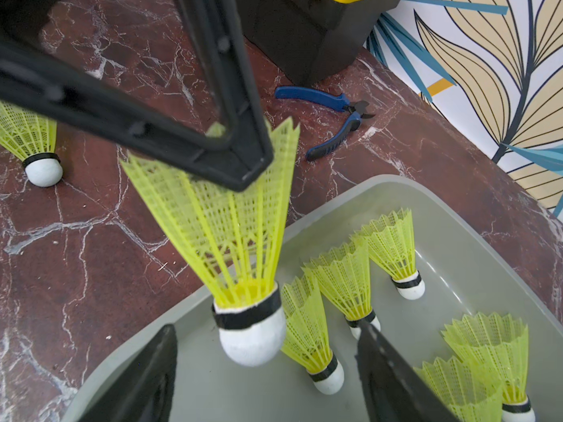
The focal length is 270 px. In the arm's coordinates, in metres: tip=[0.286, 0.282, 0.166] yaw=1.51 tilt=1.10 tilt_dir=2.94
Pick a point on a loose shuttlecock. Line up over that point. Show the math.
Loose shuttlecock: at (22, 133)
Going straight down, the gripper lands at: (268, 337)
Offset right in the image ≈ -0.193 m
Offset up in the image ≈ 0.156 m
Image right, in the arm's axes = (cos(yaw), sin(yaw)) = (cos(1.51), sin(1.51)) = (0.061, 0.998)
Image up, in the arm's axes = (-sin(yaw), cos(yaw)) = (-0.998, 0.061)
Move = offset right · image right + offset up · image up = -0.193 · (0.061, 0.998) + 0.156 · (-0.998, 0.061) = (-0.167, -0.183) m
Goal = tip + move = (0.286, 0.282) + (-0.167, -0.183) = (0.119, 0.099) m
Length of the move = √((-0.167)² + (-0.183)²) = 0.248 m
Lined up before moving (within 0.02 m)? 0.248 ≥ 0.02, so no
